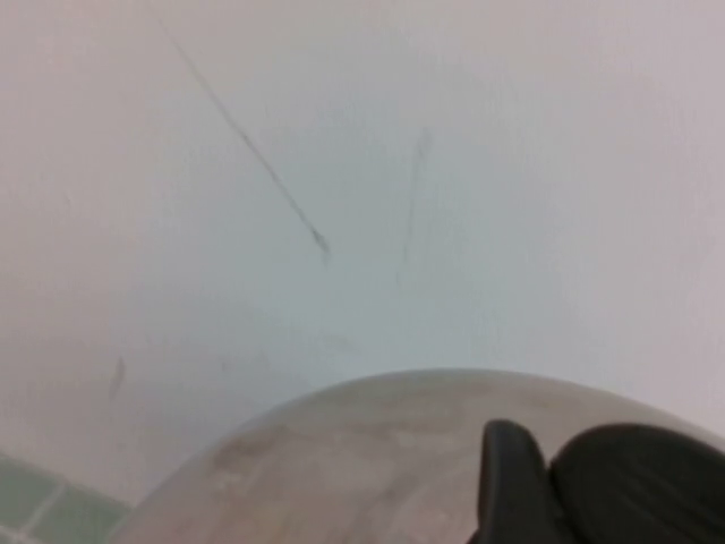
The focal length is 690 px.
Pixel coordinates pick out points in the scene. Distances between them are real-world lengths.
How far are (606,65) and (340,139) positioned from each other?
103mm

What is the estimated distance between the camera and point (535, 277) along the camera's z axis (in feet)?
0.92

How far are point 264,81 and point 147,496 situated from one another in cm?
25.6

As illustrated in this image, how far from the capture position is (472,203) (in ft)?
0.90

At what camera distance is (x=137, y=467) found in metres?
0.41

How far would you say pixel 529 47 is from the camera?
0.792 ft

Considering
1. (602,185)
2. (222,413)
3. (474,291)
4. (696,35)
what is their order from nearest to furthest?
(696,35)
(602,185)
(474,291)
(222,413)

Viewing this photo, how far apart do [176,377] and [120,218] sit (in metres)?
0.09

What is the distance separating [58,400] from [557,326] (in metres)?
0.30

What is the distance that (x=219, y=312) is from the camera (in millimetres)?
343

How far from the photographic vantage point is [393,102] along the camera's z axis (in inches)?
10.48

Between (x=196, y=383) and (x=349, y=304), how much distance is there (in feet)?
0.35

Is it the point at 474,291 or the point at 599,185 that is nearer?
the point at 599,185

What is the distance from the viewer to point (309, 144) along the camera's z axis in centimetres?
28.6

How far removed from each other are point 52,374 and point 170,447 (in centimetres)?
8.5

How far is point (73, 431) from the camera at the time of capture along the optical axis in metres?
0.42

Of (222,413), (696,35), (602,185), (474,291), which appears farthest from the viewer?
(222,413)

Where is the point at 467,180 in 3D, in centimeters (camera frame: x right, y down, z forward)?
(4.2, -4.2, 27.0)

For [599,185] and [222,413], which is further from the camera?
[222,413]

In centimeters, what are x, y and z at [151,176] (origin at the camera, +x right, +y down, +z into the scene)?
(-9.8, -5.2, 32.3)

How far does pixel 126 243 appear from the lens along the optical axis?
0.35 m

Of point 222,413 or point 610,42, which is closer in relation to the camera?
point 610,42

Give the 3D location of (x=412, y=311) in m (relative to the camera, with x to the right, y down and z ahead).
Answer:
(0.024, 0.011, 0.305)
